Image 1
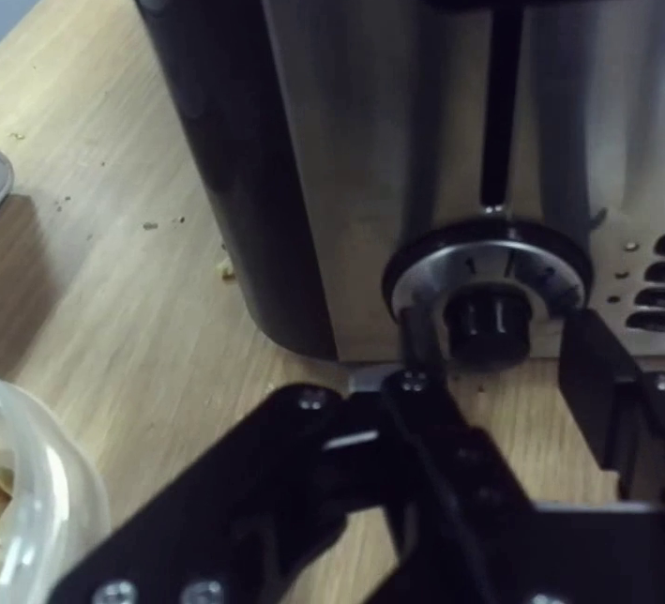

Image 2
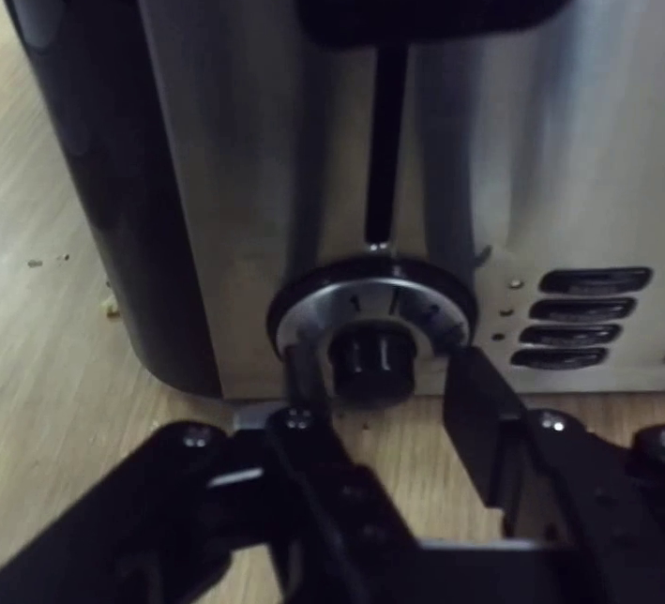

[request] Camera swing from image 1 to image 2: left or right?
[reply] right
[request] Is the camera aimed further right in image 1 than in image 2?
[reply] no
